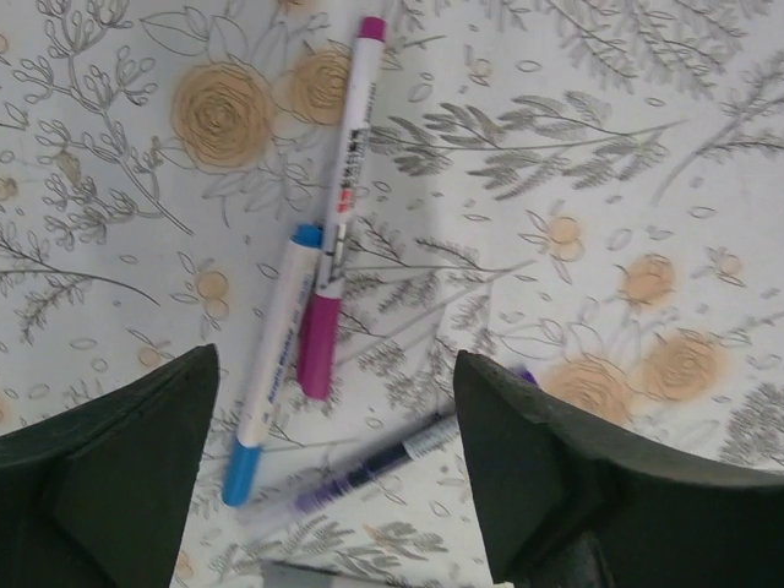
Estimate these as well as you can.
gripper advance to level with the cap at column 244, row 458:
0.8 cm
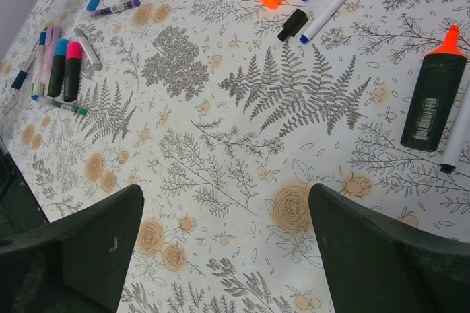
gripper advance to level with the orange-tipped highlighter at column 443, row 65:
10.8 cm
